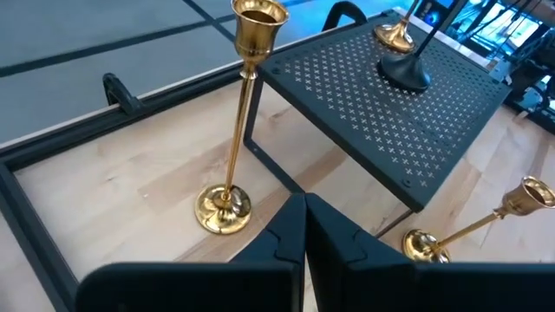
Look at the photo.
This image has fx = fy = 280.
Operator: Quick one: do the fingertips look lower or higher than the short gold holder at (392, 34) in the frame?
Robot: Lower.
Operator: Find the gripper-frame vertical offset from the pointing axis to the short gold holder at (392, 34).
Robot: 89 millimeters up.
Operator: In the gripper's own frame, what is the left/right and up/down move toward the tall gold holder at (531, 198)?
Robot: 219 millimeters right, 65 millimeters down.
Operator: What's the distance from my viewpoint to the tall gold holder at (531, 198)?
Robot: 254 millimeters.
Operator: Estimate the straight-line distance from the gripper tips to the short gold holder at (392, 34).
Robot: 401 millimeters.
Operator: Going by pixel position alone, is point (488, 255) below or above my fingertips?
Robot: Below.
